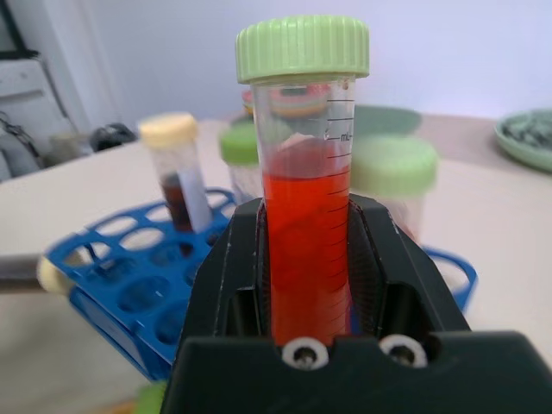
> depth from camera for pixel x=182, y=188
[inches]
8.3
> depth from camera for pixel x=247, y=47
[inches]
3.0
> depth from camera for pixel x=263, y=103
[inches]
3.3
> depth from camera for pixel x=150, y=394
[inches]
5.5
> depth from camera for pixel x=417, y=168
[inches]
3.9
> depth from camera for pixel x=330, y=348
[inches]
2.2
